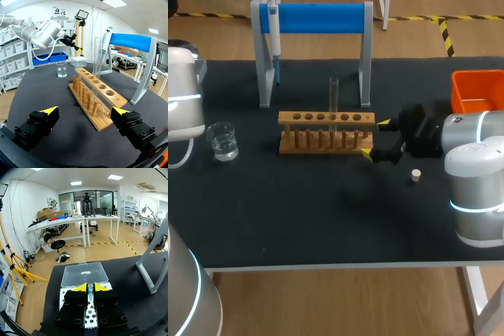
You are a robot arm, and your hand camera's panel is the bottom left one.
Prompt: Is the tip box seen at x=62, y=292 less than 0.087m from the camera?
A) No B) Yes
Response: A)

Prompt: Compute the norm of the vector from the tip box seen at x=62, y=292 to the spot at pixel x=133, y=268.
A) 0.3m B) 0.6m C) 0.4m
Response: A)

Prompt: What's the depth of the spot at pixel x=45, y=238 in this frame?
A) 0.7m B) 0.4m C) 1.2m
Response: C)

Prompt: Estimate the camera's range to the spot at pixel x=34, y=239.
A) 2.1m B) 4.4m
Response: A)

